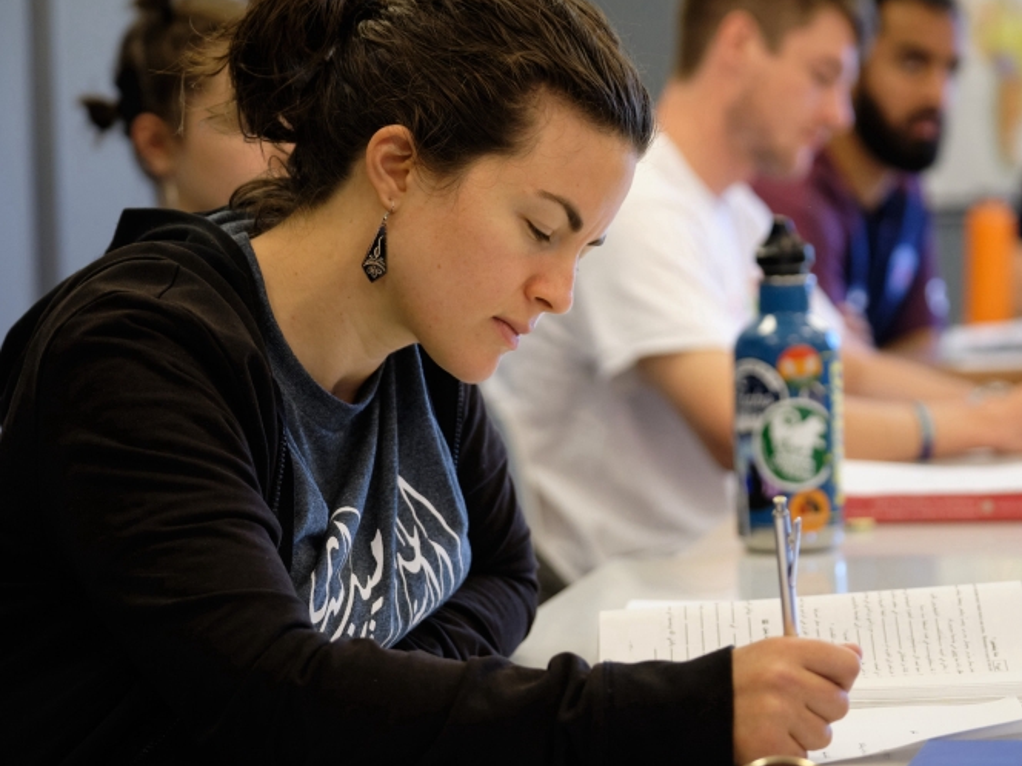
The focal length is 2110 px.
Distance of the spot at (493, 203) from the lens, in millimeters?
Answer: 1284 mm
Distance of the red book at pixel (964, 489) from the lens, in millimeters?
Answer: 1869 mm
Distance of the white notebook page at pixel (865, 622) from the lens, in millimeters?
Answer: 1352 mm
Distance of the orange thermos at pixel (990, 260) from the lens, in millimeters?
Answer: 4027 mm
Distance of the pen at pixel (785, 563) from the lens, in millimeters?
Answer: 1179 mm
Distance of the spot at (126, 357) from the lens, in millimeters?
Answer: 1152 mm
